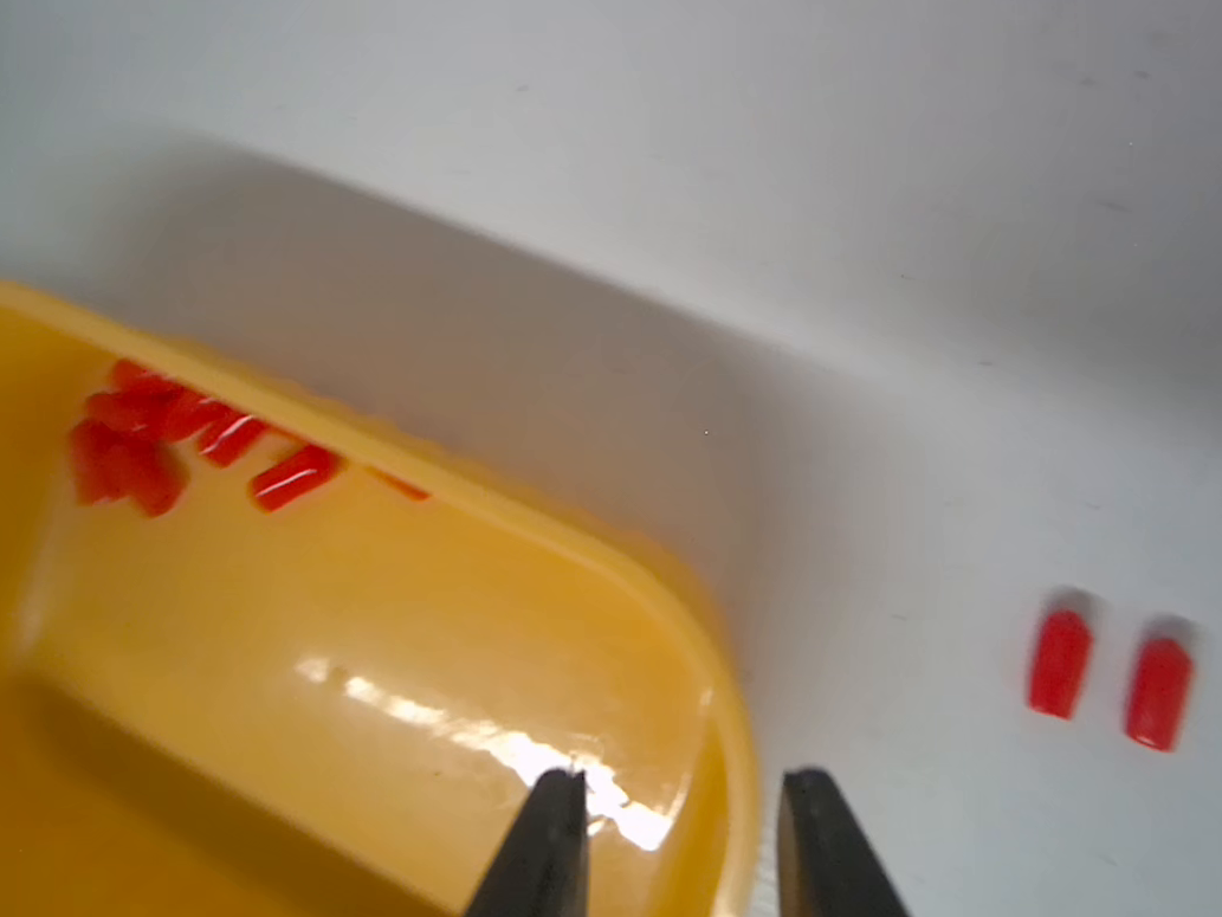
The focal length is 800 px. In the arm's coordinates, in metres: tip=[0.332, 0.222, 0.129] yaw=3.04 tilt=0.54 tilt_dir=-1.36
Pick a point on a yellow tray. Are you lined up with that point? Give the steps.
Yellow tray: at (135, 766)
Spot straight below the gripper: (747, 585)
Error right in the picture ~ -0.183 m
Error up in the picture ~ -0.058 m
Picture right, in the arm's axes = (cos(yaw), sin(yaw)) = (cos(3.04), sin(3.04)) = (-0.995, 0.101)
Picture up, in the arm's axes = (-sin(yaw), cos(yaw)) = (-0.101, -0.995)
Move = error right * picture right + error up * picture up = -0.183 * (-0.995, 0.101) + (-0.058) * (-0.101, -0.995) = (0.188, 0.039) m
New position = tip + move = (0.332, 0.222) + (0.188, 0.039) = (0.520, 0.261) m
Distance to move = sqrt(0.188**2 + 0.039**2) = 0.192 m
Lined up (within 0.02 m)? 0.192 >= 0.02, so no
